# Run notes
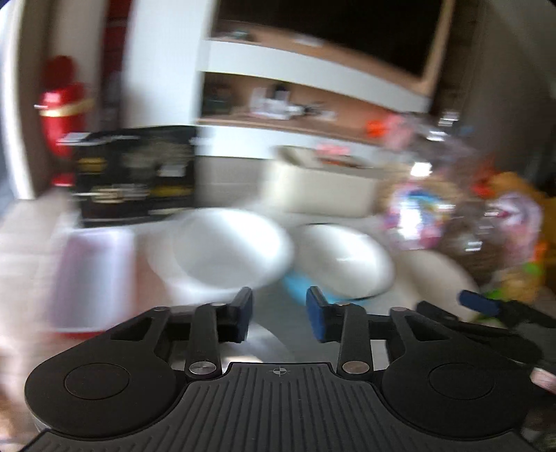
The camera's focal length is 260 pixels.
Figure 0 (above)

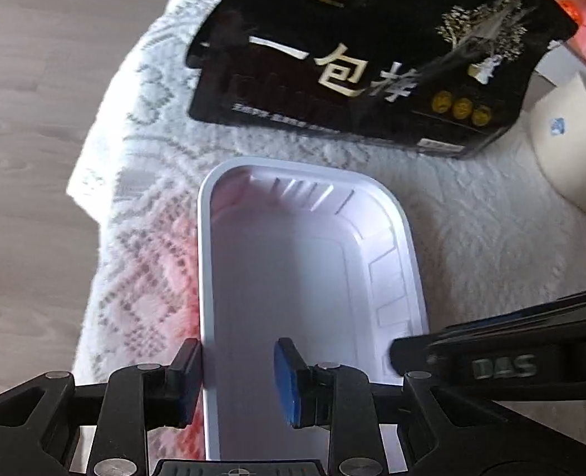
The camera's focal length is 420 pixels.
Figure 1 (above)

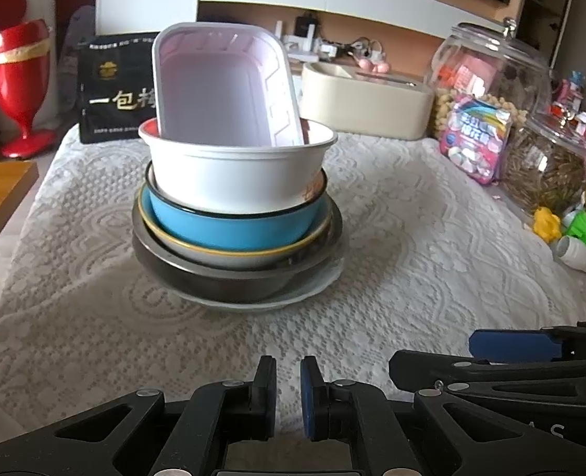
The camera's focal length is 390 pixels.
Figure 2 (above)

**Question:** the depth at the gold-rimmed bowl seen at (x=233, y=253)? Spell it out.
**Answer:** Twenty-five centimetres.

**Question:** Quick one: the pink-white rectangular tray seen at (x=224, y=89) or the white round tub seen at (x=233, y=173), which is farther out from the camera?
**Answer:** The pink-white rectangular tray.

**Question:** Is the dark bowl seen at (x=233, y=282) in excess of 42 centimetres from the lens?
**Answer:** No.

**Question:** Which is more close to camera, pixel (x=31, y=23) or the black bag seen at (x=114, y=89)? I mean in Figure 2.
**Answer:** The black bag seen at (x=114, y=89).

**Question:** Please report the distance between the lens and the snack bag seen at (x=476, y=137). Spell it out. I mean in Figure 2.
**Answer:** Sixty-one centimetres.

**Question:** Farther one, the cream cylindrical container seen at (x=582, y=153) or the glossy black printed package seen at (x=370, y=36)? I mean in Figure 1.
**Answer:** The cream cylindrical container.

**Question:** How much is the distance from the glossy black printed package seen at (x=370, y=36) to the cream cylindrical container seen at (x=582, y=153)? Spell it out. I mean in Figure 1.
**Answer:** Thirty centimetres.

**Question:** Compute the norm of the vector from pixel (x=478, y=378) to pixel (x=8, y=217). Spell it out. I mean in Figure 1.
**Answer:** Sixty-five centimetres.

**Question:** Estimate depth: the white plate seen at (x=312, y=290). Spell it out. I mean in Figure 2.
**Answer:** Twenty-eight centimetres.

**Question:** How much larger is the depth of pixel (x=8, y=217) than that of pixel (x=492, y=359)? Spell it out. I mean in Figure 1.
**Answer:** Forty-two centimetres.

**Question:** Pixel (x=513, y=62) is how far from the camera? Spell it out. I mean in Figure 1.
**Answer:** Twenty-five centimetres.

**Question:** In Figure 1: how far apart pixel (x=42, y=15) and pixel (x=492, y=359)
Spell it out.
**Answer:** Ninety-nine centimetres.

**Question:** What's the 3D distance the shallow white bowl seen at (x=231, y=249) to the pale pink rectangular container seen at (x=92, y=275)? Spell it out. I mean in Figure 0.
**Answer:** Twenty-two centimetres.

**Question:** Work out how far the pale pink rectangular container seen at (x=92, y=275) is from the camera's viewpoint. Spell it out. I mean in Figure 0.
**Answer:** Thirty centimetres.

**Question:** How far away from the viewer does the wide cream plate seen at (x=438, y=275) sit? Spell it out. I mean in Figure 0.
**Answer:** Thirty-eight centimetres.

